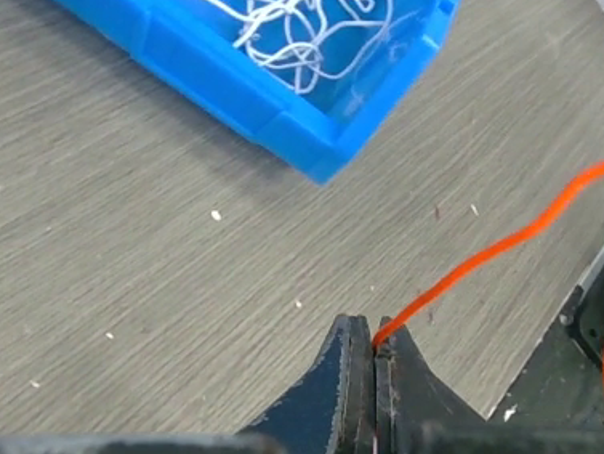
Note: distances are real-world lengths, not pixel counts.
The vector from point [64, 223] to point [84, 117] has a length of 2.2 inches.
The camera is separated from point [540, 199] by 18.2 inches.
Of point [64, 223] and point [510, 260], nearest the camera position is point [64, 223].
